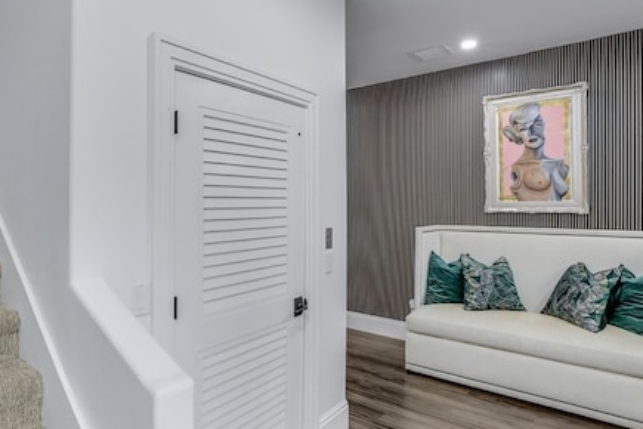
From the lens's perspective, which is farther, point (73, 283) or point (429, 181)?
point (429, 181)

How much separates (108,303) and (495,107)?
3.78m

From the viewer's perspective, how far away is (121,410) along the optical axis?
3.63ft

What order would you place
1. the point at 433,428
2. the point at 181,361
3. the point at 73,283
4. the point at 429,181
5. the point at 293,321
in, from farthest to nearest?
the point at 429,181 > the point at 433,428 > the point at 293,321 > the point at 181,361 > the point at 73,283

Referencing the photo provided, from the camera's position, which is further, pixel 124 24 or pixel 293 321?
pixel 293 321

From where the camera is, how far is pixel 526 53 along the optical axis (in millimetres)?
4017

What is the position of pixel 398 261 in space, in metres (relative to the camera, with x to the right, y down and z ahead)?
(0.75, 0.47, 4.69)

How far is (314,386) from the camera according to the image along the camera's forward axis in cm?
242

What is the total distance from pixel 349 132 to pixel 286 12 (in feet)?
9.48

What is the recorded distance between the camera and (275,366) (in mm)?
2206

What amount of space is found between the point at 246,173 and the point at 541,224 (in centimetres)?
292

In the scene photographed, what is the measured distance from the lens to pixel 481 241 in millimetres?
4120

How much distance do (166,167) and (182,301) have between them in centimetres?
52

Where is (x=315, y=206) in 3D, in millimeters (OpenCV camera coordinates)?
(-43, -45, 2430)

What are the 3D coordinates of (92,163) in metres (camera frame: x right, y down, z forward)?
(-0.73, -0.16, 1.34)

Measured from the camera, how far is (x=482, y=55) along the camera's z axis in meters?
4.03

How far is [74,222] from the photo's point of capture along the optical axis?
1292 mm

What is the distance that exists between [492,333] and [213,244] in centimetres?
237

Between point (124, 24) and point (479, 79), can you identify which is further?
point (479, 79)

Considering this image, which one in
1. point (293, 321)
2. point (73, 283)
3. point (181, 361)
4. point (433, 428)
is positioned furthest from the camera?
point (433, 428)

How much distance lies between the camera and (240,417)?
6.50ft

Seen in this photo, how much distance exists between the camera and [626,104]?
144 inches

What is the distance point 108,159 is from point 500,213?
3556 mm
